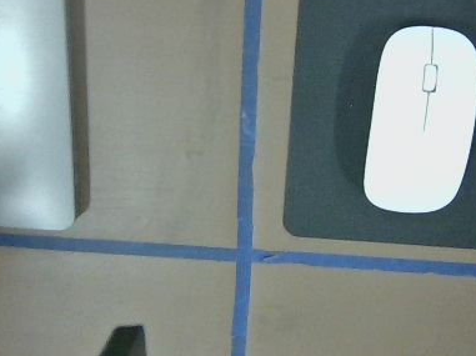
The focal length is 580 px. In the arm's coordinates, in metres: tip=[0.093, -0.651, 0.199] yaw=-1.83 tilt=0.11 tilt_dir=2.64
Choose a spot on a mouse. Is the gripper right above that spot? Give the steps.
Mouse: pixel (427, 76)
Spot straight below the gripper: (304, 148)
Error right in the image ~ 0.068 m
Error up in the image ~ 0.046 m
Image right, in the arm's axes = (cos(yaw), sin(yaw)) = (cos(-1.83), sin(-1.83)) = (-0.256, -0.967)
Image up, in the arm's axes = (-sin(yaw), cos(yaw)) = (0.967, -0.256)
Move = error right * image right + error up * image up = 0.068 * (-0.256, -0.967) + 0.046 * (0.967, -0.256) = (0.027, -0.078) m
Goal = tip + move = (0.093, -0.651) + (0.027, -0.078) = (0.120, -0.729) m
Length of the move = sqrt(0.027**2 + (-0.078)**2) = 0.083 m
Lined up (within 0.02 m)? 0.083 >= 0.02, so no
